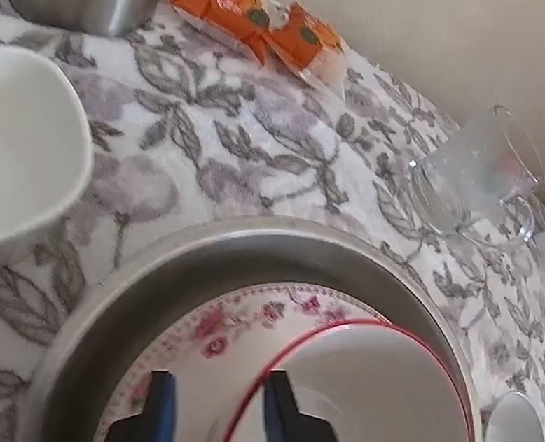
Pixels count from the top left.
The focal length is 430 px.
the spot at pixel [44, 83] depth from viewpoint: 0.180 metres
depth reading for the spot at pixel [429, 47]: 0.508 metres
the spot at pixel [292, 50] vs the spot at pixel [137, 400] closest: the spot at pixel [137, 400]
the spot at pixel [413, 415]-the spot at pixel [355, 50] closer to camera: the spot at pixel [413, 415]
